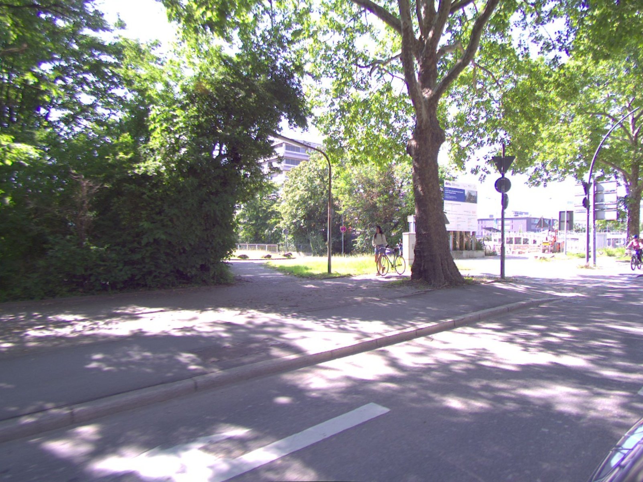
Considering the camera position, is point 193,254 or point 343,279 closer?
point 193,254

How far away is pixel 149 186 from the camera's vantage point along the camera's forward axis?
31.7 ft

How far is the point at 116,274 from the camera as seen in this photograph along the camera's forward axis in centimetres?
889

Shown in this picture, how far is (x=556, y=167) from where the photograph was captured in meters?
27.9

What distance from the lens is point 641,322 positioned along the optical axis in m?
7.49

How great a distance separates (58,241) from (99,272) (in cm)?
164

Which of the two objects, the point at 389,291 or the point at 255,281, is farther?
the point at 255,281

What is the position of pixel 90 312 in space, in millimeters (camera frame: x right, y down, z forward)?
(-4201, 1250, 7210)

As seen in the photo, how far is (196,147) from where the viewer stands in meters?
9.42

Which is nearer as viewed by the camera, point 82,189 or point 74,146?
point 82,189

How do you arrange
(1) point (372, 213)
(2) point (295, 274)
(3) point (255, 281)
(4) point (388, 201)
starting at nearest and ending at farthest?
(3) point (255, 281)
(2) point (295, 274)
(1) point (372, 213)
(4) point (388, 201)

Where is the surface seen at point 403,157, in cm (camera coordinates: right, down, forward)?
(382, -376, 1870)

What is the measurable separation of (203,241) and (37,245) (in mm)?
4610

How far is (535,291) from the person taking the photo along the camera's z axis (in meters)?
11.3

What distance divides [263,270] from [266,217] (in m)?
42.7

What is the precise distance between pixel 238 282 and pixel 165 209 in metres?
3.21

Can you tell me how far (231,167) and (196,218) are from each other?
1.57 meters

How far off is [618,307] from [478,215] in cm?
2953

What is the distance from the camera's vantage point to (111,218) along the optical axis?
34.6 ft

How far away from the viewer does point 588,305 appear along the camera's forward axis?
30.7 ft

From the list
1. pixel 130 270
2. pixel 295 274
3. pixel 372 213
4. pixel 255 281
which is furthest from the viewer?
pixel 372 213

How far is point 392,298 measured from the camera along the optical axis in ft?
29.9

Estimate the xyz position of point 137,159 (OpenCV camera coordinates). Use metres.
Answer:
(-4.56, -1.95, 9.79)
